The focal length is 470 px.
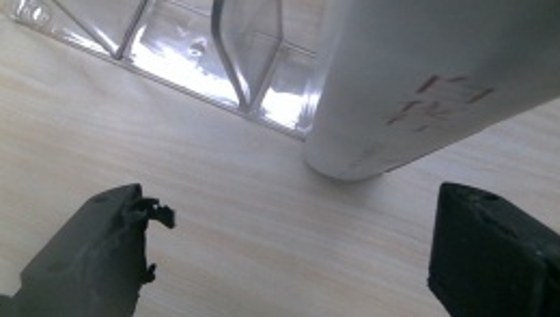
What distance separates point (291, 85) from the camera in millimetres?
260

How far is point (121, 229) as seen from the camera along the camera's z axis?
8.2 cm

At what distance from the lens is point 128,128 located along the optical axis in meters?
0.262

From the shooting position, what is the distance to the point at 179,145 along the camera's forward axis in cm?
26.0

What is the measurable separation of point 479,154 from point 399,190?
0.147 ft

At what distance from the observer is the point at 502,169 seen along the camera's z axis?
249 mm

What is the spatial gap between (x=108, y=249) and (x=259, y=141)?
183 millimetres

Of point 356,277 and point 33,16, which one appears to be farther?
point 33,16

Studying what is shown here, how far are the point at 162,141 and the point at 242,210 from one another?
5.9 centimetres

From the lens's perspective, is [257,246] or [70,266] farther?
[257,246]

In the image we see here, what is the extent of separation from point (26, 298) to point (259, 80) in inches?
8.09

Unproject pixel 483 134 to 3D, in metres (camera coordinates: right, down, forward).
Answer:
(0.105, -0.012, 0.252)

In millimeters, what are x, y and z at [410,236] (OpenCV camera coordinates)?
(68, 41, 247)

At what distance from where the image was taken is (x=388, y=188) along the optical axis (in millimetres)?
251

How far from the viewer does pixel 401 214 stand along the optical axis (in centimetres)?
24.9

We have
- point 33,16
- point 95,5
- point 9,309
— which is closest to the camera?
point 9,309

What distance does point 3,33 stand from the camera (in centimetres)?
27.3

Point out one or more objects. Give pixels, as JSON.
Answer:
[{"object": "white book", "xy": [481, 35]}]
